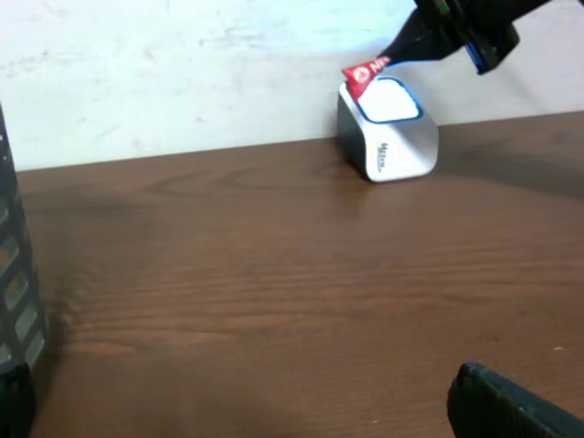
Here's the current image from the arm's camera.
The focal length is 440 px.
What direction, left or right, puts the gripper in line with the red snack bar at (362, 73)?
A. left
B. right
B. right
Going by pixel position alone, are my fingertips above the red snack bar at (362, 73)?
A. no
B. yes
A. no
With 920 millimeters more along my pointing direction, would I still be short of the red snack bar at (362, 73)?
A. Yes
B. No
B. No
